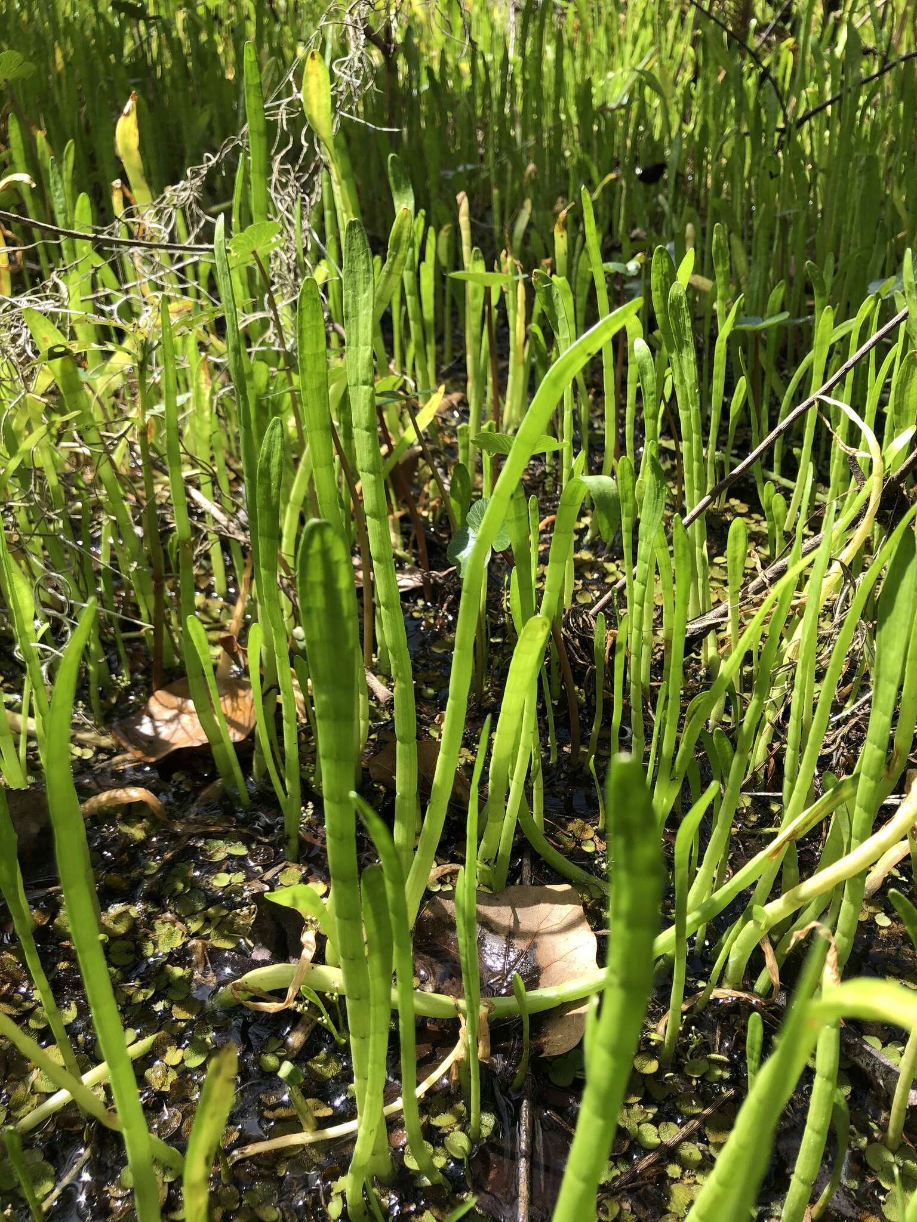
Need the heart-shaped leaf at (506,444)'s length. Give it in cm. 2.9 centimeters
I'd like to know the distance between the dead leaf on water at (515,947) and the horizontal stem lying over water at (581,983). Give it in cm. 3.9 centimeters
